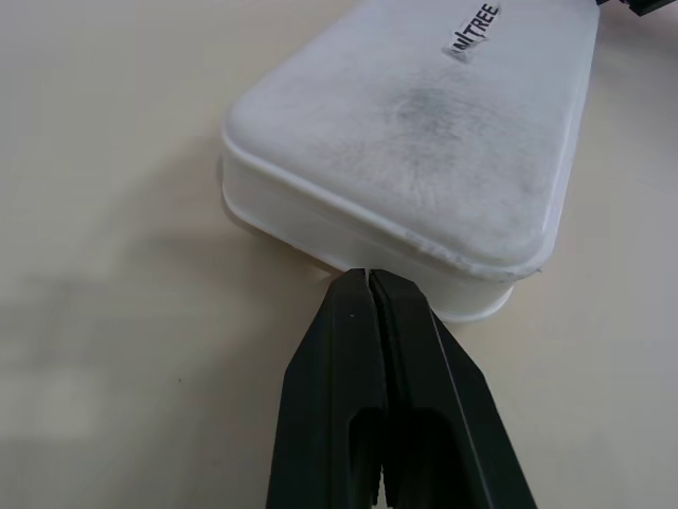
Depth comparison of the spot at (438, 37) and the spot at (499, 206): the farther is the spot at (438, 37).
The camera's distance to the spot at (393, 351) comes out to 6.4 cm.
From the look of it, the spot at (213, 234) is 12.1 cm from the camera.
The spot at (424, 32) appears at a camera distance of 13.2 cm.
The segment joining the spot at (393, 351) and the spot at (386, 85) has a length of 7.7 cm.
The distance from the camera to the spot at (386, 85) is 11.1 cm.
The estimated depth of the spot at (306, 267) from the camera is 11.8 cm.
